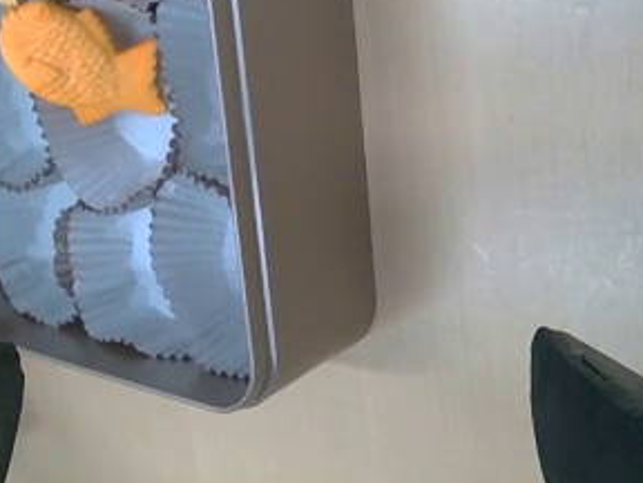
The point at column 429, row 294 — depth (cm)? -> 28.0
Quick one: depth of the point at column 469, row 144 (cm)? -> 25.6
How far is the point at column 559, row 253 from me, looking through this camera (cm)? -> 24.9
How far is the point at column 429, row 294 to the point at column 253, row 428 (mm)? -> 111
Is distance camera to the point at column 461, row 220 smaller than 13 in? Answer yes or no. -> Yes.
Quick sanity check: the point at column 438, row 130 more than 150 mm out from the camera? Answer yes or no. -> Yes.
